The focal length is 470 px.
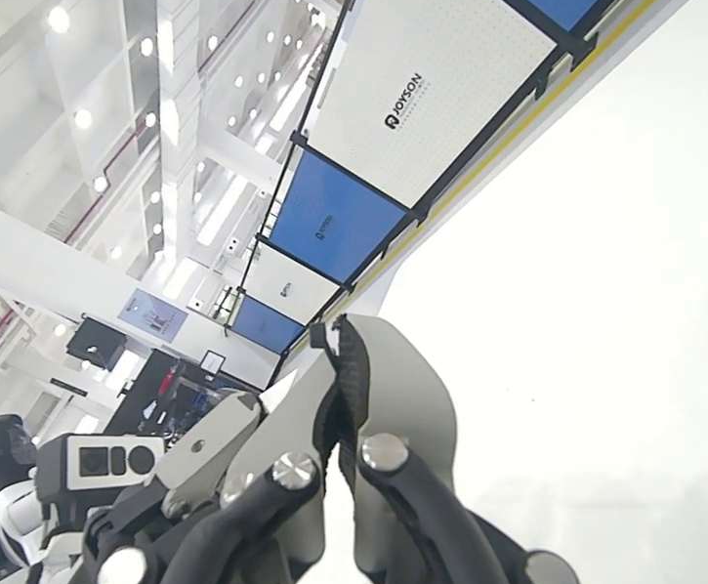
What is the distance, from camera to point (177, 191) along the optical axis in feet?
20.159

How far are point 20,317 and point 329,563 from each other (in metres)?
6.189

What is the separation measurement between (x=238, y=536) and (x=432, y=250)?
0.536 meters

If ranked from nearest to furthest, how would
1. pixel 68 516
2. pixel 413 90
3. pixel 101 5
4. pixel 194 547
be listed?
pixel 194 547 < pixel 68 516 < pixel 413 90 < pixel 101 5

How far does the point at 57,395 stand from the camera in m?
5.277

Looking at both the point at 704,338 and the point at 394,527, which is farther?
the point at 704,338

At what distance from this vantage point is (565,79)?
210.3cm

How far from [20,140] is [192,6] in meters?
2.473

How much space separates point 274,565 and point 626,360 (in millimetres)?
200

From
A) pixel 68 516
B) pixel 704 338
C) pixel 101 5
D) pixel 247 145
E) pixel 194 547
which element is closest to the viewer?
pixel 194 547

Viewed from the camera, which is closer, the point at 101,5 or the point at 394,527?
the point at 394,527

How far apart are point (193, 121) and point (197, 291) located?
7.203 feet

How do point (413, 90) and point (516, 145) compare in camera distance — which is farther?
point (413, 90)

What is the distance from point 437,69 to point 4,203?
464.4 centimetres

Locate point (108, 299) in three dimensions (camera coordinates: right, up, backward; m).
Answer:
(-2.409, -0.092, -4.371)

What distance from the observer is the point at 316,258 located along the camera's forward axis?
155.68 inches

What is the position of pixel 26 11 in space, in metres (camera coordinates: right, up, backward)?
(-2.887, 2.441, -4.224)

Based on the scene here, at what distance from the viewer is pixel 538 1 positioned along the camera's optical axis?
2.053 meters

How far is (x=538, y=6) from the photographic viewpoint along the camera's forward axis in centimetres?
206.1

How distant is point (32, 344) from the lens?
5.338m

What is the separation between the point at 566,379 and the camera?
0.239 metres

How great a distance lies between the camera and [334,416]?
0.368ft

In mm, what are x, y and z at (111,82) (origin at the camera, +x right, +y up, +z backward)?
(-2735, 2336, -5349)
